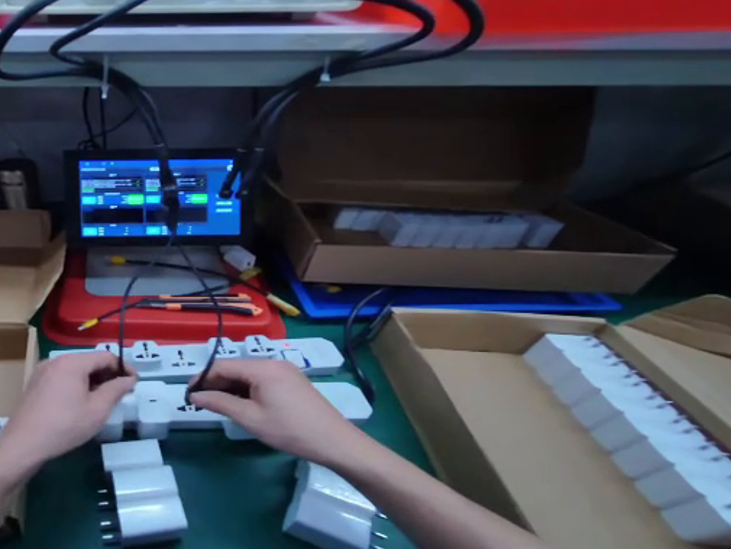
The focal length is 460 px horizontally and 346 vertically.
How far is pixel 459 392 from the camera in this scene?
2.672ft

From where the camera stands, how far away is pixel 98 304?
58.2cm

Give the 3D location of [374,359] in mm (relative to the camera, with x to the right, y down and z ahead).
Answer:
(7, 146, 702)

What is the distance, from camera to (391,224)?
0.884 meters

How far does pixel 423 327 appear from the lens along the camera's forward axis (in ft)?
2.336

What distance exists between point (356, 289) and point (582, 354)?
0.261 metres

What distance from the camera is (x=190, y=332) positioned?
605 mm

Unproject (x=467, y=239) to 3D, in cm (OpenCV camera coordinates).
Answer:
(14.5, -7.8, 93.7)

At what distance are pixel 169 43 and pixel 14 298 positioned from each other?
46.2cm

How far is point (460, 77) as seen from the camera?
470 mm

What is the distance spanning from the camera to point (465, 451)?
55.9 cm

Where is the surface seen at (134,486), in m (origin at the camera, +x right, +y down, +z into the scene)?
(-0.189, 0.259, 0.400)

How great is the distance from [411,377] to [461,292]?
244 millimetres

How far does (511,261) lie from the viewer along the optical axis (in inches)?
31.40

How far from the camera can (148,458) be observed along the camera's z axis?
0.427 metres
